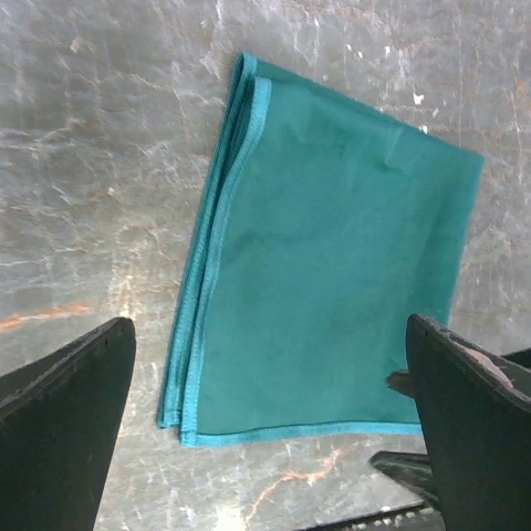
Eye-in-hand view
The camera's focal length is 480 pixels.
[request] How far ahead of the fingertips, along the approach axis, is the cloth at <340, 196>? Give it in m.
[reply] approximately 0.171 metres
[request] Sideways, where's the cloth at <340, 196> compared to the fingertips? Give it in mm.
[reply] right by 49 millimetres
